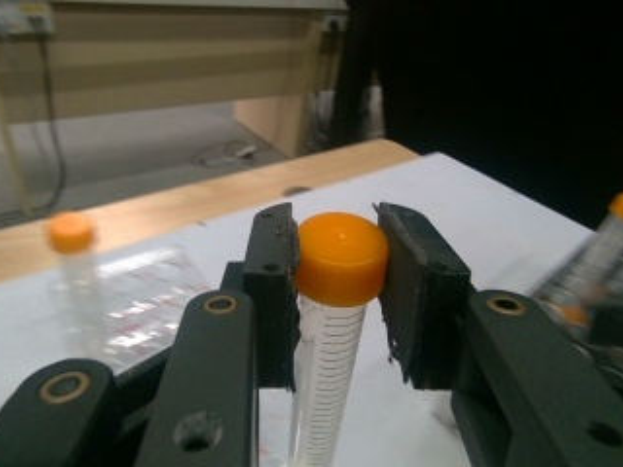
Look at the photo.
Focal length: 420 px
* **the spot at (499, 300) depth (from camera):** 7.4cm
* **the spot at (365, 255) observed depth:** 9.4cm
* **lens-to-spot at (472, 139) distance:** 126.1cm
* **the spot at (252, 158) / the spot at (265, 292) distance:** 199.1cm
